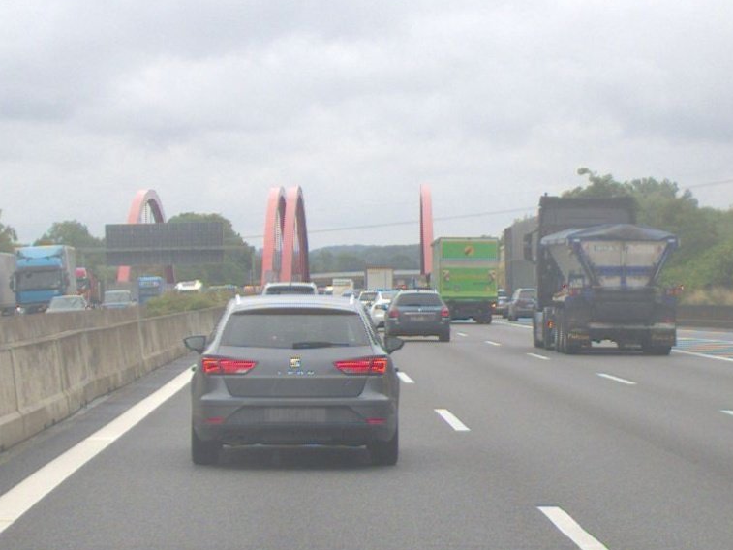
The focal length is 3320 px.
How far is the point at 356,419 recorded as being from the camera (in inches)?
985

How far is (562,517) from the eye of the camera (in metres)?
21.9

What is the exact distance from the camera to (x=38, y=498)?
23366 millimetres

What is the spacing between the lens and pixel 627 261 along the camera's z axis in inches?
2890

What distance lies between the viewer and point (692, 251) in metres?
73.4

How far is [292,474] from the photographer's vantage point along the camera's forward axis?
25.9m

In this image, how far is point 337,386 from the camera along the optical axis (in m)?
25.3

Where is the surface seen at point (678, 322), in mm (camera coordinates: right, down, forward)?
(6919, 1063, 73651)

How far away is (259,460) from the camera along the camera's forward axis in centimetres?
2816

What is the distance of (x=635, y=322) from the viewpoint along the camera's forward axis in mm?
73547
